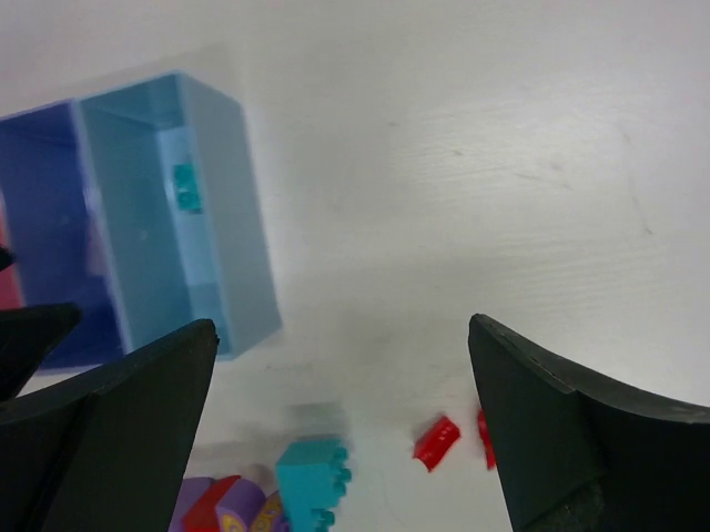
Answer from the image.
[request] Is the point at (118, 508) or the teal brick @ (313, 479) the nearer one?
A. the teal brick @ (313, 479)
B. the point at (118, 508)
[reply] B.
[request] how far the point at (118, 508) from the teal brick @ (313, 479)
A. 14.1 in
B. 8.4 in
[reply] B.
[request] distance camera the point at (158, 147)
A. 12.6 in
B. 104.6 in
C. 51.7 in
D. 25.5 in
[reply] A.
